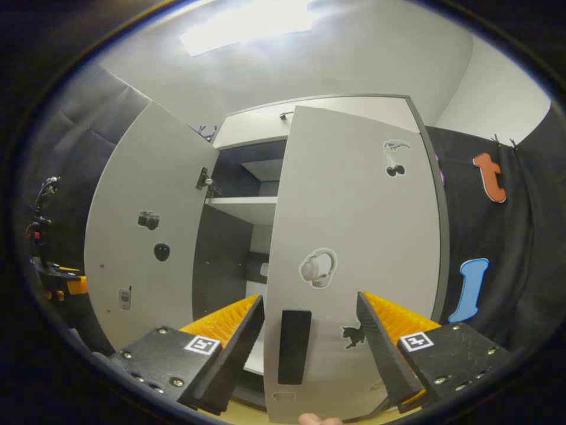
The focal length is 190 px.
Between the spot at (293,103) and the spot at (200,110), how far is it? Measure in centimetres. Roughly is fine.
approximately 211 cm

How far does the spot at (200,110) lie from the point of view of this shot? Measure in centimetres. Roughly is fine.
approximately 188 cm

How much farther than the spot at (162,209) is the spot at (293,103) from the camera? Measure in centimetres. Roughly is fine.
approximately 11 cm

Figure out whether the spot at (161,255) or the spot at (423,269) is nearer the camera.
the spot at (423,269)

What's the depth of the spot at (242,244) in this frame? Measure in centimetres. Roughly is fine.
approximately 62 cm

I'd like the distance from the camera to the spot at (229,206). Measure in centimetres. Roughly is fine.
approximately 47 cm

